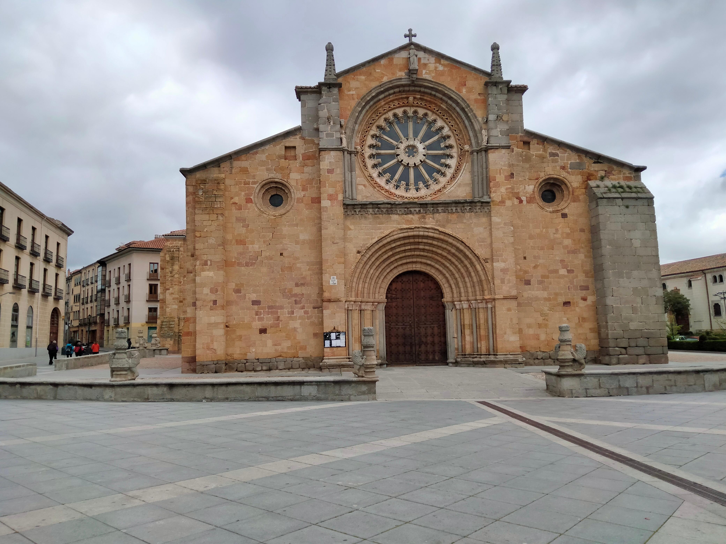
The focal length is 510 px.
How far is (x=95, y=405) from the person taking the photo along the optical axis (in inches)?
413

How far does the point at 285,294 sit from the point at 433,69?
9.83 meters

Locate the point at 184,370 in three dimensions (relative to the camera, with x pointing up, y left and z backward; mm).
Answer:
(-3280, 5981, -16938)

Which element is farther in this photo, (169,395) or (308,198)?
(308,198)

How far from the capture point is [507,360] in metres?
17.1

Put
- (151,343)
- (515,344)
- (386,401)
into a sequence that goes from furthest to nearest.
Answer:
1. (151,343)
2. (515,344)
3. (386,401)

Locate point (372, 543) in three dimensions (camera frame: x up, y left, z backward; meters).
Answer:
(-1.81, -0.06, -3.38)

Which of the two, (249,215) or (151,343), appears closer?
(249,215)

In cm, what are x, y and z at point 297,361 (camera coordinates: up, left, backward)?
(-304, 223, -1720)

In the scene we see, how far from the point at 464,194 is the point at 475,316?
4440mm

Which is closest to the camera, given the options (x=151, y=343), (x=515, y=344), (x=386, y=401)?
(x=386, y=401)

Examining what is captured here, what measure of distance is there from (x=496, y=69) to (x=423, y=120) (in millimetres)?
3159

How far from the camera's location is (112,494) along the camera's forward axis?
4480 mm

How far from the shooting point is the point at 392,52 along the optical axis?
18.5 metres

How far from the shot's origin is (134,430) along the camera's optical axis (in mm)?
7574

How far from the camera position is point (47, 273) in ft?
121

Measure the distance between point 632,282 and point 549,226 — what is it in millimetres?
3355

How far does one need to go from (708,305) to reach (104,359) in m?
56.2

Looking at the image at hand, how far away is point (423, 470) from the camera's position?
522 cm

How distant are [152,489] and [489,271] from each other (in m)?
14.6

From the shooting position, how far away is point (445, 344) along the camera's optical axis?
60.8ft

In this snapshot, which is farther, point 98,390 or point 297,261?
point 297,261

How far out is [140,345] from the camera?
29156mm
